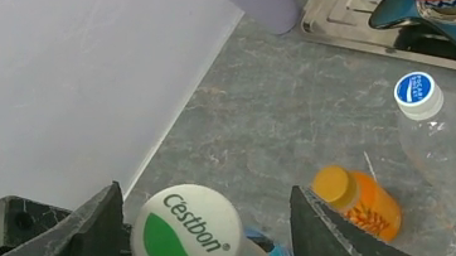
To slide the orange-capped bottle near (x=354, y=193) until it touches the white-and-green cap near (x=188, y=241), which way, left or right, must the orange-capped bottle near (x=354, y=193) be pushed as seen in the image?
Left
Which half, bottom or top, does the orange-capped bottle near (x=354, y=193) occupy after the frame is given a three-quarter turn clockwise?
Top
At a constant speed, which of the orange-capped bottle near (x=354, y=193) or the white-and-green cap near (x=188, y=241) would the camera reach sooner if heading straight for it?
The white-and-green cap
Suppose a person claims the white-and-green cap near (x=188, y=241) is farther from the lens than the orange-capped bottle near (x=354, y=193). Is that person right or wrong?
Wrong
